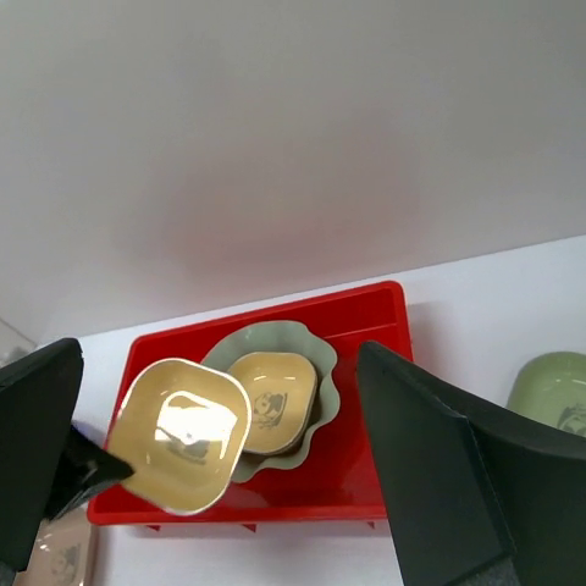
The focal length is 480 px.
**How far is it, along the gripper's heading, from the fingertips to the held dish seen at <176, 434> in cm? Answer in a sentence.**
It's 13.1 centimetres.

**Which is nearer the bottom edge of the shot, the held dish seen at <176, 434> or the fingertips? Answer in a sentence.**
The held dish seen at <176, 434> is closer to the bottom edge than the fingertips.

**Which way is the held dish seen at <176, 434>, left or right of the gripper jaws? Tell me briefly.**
Looks like left.

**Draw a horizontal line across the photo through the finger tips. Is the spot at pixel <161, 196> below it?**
No.

